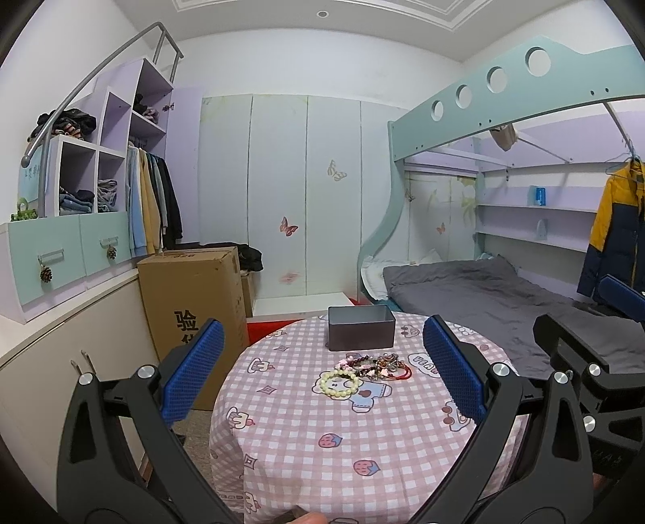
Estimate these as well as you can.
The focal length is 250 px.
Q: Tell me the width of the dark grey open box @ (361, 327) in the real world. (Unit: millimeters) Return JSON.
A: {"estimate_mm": 143}
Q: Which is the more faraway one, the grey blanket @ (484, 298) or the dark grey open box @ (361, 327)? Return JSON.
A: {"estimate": "grey blanket"}
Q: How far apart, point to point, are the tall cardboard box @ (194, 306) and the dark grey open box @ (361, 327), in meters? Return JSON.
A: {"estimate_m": 0.774}
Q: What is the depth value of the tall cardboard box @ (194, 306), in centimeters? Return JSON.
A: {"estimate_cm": 93.6}
